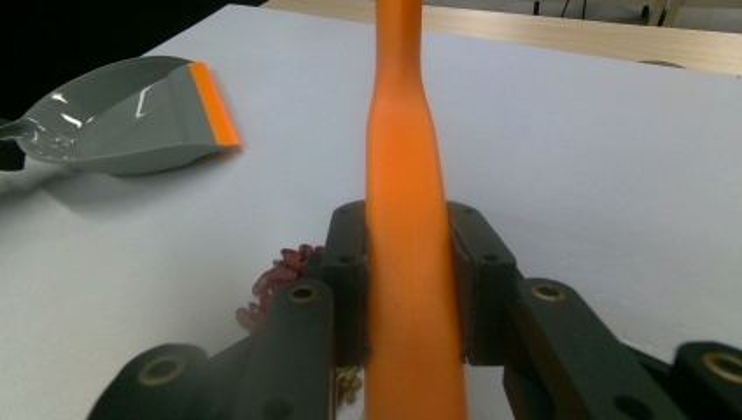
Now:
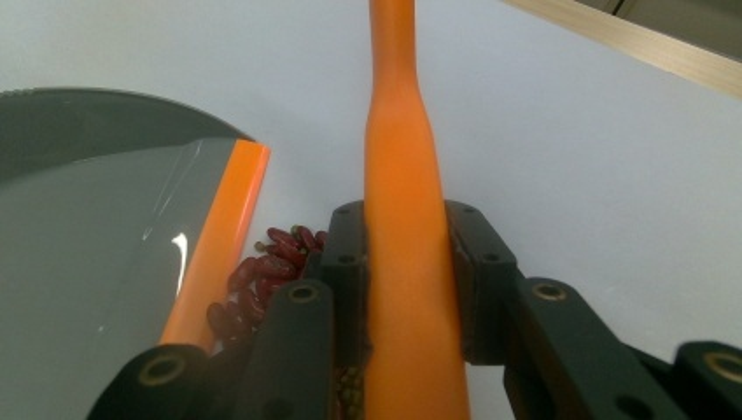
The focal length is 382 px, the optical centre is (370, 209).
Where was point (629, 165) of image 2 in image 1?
[592, 154]
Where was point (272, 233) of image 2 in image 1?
[284, 252]
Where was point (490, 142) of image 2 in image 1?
[462, 158]
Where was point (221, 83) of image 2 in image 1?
[254, 152]
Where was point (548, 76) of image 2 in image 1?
[519, 92]
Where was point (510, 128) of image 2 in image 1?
[480, 143]
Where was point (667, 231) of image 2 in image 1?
[626, 206]
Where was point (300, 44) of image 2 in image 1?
[311, 112]
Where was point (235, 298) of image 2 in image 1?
[257, 302]
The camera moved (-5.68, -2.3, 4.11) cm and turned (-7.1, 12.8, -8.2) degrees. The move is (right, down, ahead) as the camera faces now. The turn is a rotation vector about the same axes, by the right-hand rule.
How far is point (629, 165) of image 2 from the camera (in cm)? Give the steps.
Same point in image 1: (592, 154)
Lens distortion: small
With the camera's turn undone = (592, 154) rotated by (7.1, -12.8, 8.2) degrees = (501, 137)
Shift in x = 501 - 629 = -128 px
Pixels from centre = 501 - 370 = 131 px
Depth = (focal length · move right - pixels from centre · move ahead) / shift = (382 · (-5.68) - 131 · 4.11) / (-128) = (-2169.76 - 538.41) / (-128) = -2708.17 / (-128) = 21.2 cm
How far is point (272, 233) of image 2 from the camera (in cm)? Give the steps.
Same point in image 1: (284, 252)
Lens distortion: small
With the camera's turn undone = (284, 252) rotated by (7.1, -12.8, 8.2) degrees = (186, 186)
Shift in x = 186 - 272 = -86 px
Pixels from centre = 186 - 370 = -184 px
Depth = (focal length · move right - pixels from centre · move ahead) / shift = (382 · (-5.68) - (-184) · 4.11) / (-86) = (-2169.76 - (-756.24)) / (-86) = -1413.52 / (-86) = 16.4 cm
